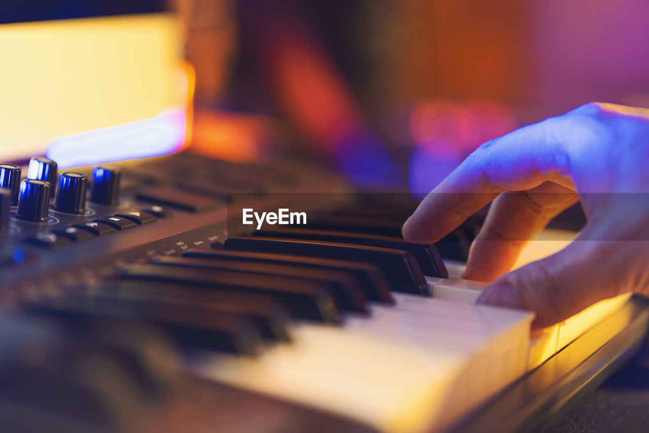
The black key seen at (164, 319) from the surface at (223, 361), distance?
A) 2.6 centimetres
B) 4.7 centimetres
A)
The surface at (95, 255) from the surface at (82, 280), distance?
1.6 centimetres
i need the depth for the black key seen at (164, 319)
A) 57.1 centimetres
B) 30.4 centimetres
B)
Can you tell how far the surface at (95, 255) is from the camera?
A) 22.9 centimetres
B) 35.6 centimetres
B)
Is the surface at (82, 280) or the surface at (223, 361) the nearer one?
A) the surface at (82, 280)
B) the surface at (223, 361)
B)
